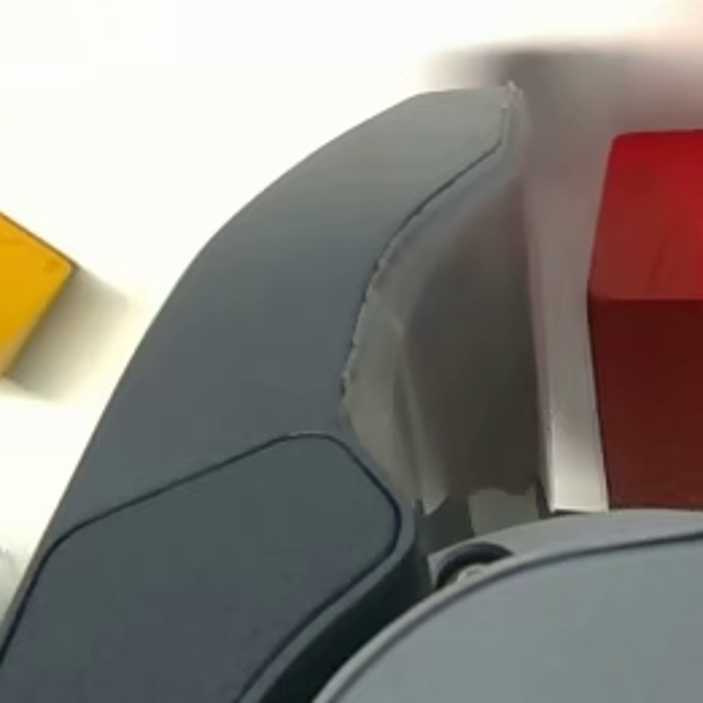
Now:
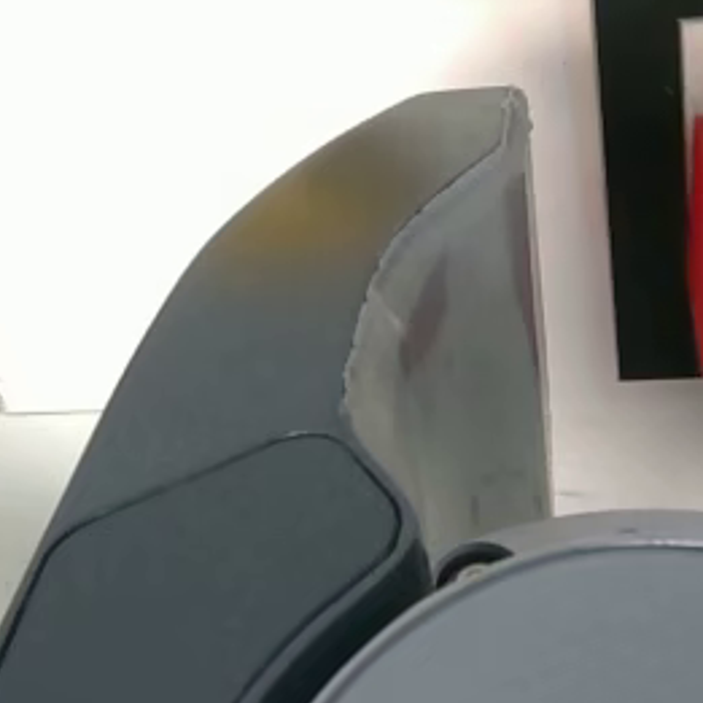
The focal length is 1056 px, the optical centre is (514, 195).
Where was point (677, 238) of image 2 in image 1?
hidden
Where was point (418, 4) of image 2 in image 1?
hidden
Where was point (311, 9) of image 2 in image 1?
[48, 493]
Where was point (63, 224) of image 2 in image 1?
out of view
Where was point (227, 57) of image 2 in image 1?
out of view
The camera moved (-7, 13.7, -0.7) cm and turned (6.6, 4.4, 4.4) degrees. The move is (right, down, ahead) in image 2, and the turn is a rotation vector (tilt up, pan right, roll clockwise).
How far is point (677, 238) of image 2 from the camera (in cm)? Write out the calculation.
In image 1: hidden, so can't triangulate
Depth by eye ≈ 23.6 cm
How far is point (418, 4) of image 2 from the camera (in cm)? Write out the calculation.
In image 1: hidden, so can't triangulate
Depth by eye ≈ 21.6 cm
